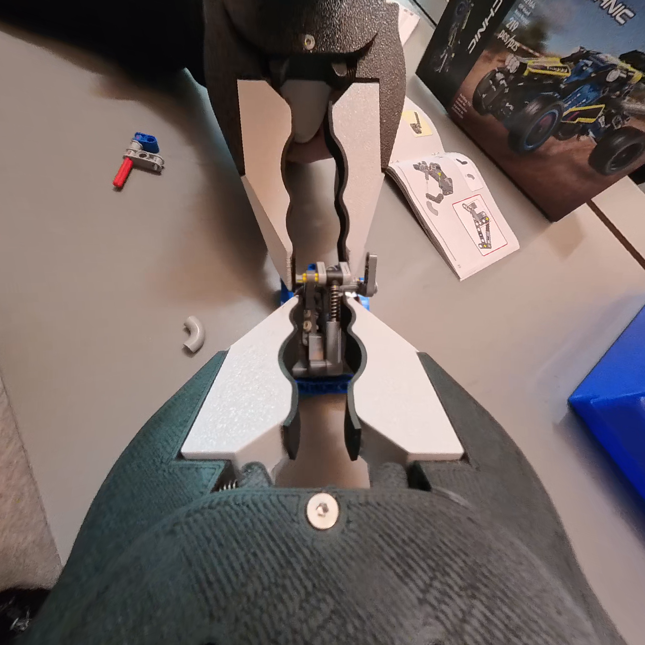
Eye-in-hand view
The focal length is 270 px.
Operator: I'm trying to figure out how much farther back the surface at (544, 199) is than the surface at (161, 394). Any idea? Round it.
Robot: ~17 centimeters
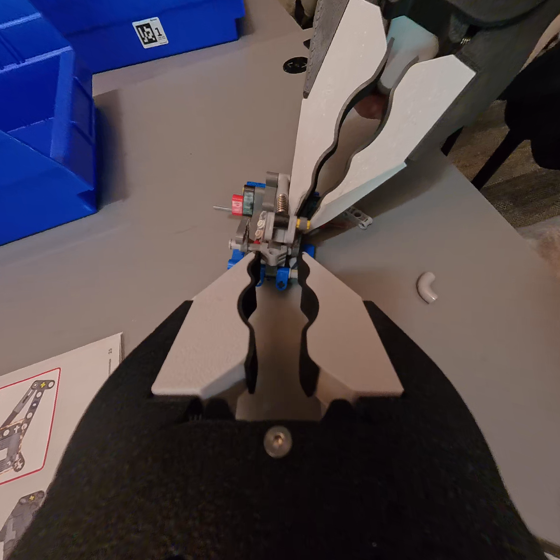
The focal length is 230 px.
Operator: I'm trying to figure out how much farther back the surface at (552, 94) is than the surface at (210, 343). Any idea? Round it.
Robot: ~8 centimeters
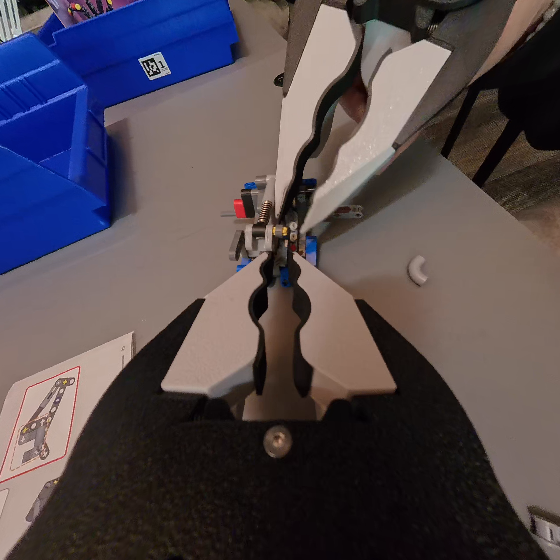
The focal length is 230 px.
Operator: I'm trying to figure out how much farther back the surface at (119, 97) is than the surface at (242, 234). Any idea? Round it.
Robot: ~28 centimeters
